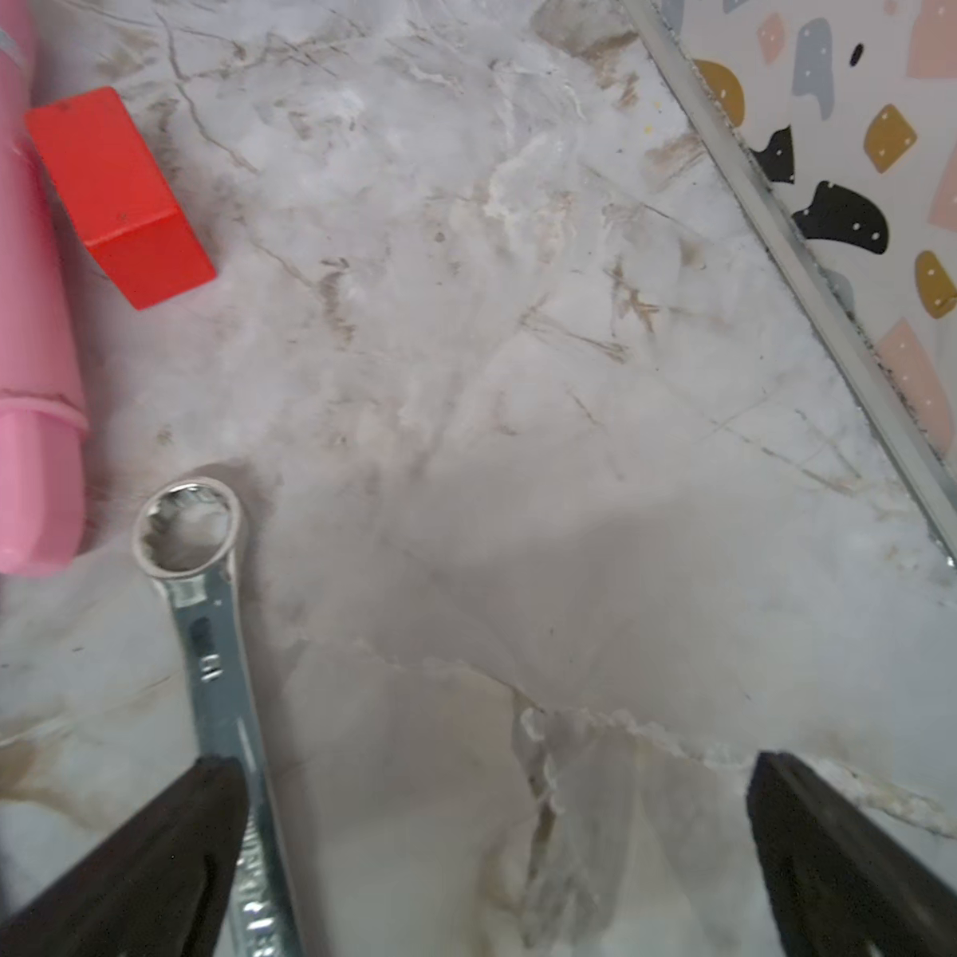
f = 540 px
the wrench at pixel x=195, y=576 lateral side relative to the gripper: left
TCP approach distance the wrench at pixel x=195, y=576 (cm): 5.7
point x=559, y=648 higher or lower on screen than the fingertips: higher
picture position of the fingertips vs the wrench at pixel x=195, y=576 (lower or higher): lower
